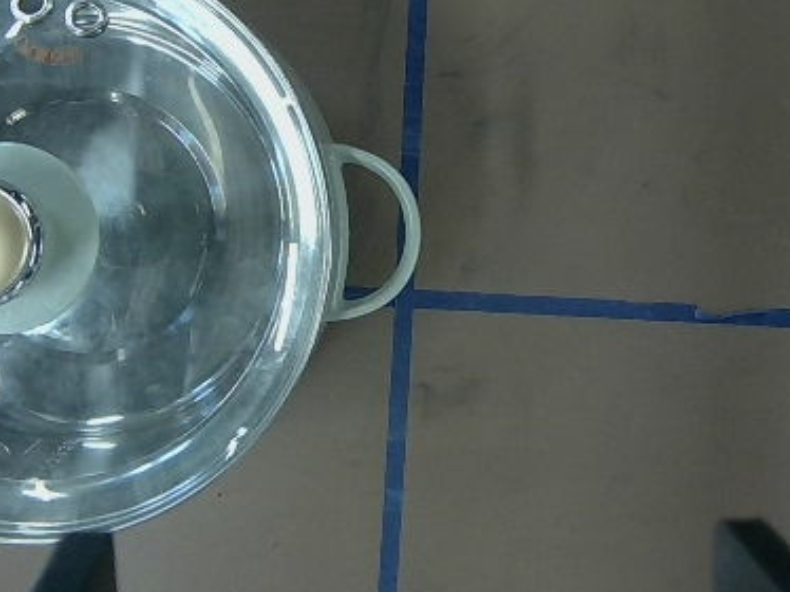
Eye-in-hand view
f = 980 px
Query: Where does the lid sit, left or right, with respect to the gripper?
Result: left
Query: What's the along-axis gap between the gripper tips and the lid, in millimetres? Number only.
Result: 172
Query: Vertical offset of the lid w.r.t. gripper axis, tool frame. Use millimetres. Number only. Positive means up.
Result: +29
